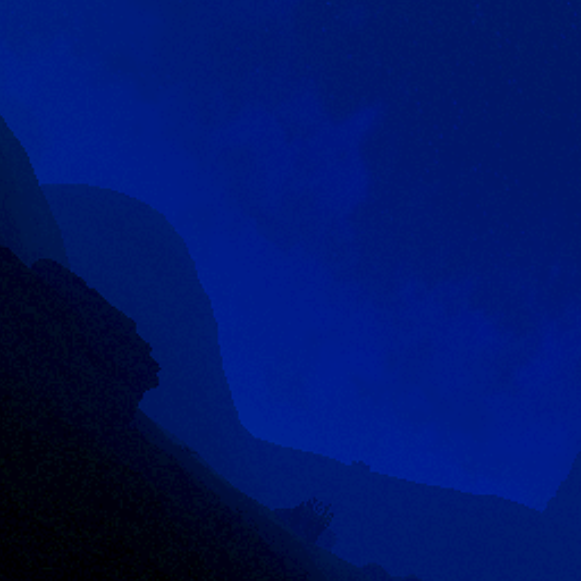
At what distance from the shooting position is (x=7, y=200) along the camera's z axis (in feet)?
214

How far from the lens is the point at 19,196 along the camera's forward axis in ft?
224

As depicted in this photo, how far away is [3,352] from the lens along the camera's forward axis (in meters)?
32.8

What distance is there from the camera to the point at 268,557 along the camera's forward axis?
40073 mm

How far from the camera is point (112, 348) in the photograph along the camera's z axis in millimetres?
44993

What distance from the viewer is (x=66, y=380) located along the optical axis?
126 feet

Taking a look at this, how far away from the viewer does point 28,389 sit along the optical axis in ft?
98.1

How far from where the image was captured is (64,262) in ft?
264

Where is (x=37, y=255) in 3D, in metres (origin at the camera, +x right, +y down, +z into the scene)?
(-21.78, -2.29, 71.77)

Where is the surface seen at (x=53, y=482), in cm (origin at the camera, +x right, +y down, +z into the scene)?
(-631, 538, 2074)

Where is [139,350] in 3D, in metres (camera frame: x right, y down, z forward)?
(-8.68, 3.98, 45.96)

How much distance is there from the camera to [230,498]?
55.2m
